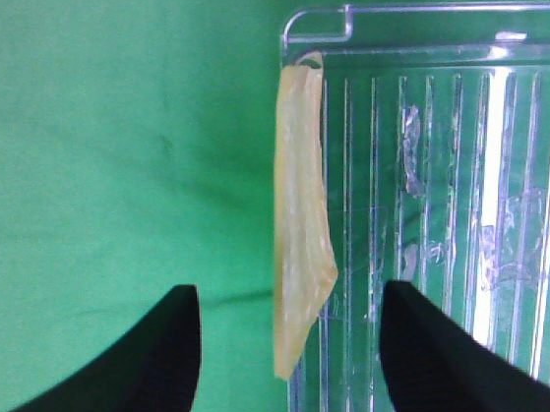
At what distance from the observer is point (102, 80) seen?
190 mm

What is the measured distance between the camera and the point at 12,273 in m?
0.210

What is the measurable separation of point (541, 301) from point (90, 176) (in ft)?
0.669

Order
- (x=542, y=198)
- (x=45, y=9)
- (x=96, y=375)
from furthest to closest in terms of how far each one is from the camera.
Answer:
(x=542, y=198), (x=45, y=9), (x=96, y=375)

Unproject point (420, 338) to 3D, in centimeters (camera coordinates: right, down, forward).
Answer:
(2.7, 2.5, 9.2)

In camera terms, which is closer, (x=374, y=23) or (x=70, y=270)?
(x=374, y=23)

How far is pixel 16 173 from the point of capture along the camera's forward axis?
0.199m

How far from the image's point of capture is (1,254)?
8.17 inches

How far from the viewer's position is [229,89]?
192mm

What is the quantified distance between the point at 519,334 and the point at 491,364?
0.165 m

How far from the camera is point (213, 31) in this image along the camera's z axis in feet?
0.612

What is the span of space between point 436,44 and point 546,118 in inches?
2.22

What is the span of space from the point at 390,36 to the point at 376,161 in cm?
5.0

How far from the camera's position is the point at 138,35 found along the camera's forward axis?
0.186m

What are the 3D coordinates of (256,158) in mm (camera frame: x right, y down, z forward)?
(-8, -20, 200)

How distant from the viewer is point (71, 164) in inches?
7.81

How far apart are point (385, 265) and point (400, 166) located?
0.045m

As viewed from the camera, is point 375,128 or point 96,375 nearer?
point 96,375

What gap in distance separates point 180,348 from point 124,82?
124 mm

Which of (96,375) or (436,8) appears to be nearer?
(96,375)

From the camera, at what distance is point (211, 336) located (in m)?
0.221

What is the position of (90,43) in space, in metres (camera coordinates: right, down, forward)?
(-0.070, -0.062, 0.187)

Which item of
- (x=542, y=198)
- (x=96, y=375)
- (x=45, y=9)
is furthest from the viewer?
(x=542, y=198)
